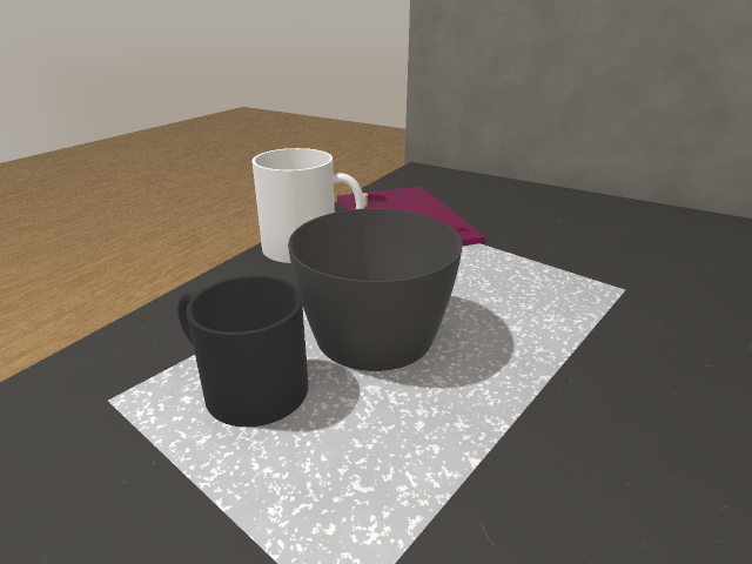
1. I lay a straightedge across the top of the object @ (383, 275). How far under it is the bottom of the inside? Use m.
0.086 m
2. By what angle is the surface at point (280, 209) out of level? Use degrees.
90°
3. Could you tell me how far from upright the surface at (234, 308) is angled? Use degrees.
0°
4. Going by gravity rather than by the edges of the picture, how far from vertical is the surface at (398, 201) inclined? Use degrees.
90°
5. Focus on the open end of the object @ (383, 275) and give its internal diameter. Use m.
0.138 m
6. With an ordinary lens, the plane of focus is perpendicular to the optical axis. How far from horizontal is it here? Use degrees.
61°
